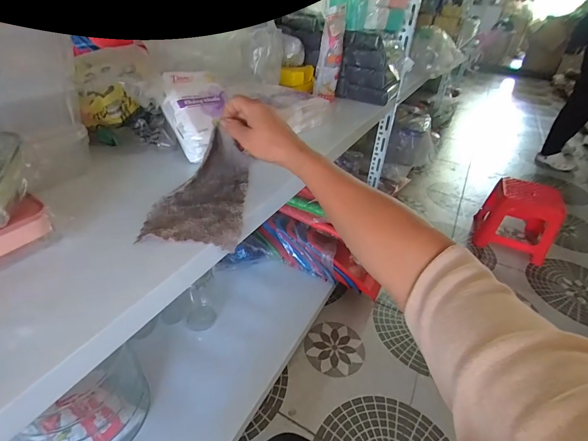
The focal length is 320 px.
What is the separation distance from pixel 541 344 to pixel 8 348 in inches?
19.06

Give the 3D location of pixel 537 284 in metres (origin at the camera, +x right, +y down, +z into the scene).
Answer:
(0.979, 0.258, 1.297)

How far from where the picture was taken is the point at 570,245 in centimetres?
155.0

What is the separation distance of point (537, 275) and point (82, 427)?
162.9cm

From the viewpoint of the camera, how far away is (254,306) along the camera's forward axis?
1.052 metres

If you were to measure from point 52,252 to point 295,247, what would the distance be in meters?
0.785

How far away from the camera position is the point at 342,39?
82.0cm

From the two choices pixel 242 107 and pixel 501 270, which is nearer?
pixel 242 107

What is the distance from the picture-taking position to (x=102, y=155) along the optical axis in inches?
21.69

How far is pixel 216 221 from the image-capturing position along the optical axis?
417 millimetres

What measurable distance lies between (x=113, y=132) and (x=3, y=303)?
12.73 inches

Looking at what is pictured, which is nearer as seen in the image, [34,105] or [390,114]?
[34,105]

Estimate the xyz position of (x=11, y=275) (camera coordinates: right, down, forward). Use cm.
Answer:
(-30.3, 5.9, 34.6)

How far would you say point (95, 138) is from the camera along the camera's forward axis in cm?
54.8

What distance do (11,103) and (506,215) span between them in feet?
5.492

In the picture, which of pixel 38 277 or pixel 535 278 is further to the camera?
pixel 535 278

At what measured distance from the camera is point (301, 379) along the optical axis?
0.922 meters

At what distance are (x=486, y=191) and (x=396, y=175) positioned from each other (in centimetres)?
69.8

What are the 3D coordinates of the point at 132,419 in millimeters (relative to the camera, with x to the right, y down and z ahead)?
(-343, 422, 683)

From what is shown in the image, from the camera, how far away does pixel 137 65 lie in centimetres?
56.8

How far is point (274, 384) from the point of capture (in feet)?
2.957

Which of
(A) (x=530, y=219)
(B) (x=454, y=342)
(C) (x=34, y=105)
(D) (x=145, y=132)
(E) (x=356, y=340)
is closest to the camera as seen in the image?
(B) (x=454, y=342)

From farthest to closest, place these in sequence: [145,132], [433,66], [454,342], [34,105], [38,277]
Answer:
[433,66], [145,132], [34,105], [38,277], [454,342]
